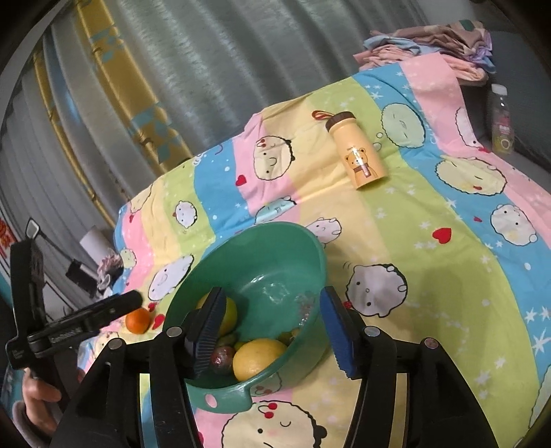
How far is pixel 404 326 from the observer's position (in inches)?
6.10

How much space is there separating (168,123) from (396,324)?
1090 millimetres

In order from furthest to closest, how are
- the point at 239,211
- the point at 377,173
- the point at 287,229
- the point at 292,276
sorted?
1. the point at 239,211
2. the point at 377,173
3. the point at 292,276
4. the point at 287,229

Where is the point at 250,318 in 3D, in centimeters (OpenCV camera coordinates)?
(-3.0, 10.9, 26.3)

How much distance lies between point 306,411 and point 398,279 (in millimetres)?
161

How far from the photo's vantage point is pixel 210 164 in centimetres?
49.5

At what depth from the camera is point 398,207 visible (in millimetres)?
277

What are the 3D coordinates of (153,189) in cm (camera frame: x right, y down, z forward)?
(-37.8, -14.6, 58.0)

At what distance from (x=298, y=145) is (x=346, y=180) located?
12.2 cm

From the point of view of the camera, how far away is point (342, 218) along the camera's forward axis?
32.5cm

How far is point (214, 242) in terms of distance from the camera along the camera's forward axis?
524mm

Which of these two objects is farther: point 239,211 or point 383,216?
point 239,211

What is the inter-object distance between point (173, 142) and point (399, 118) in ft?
3.036

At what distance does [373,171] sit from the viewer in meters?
0.316

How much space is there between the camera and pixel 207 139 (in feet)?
2.684

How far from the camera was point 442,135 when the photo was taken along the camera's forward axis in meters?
0.325

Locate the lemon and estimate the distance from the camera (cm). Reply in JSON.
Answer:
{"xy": [256, 356], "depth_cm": 16.1}

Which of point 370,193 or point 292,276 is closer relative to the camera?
point 292,276
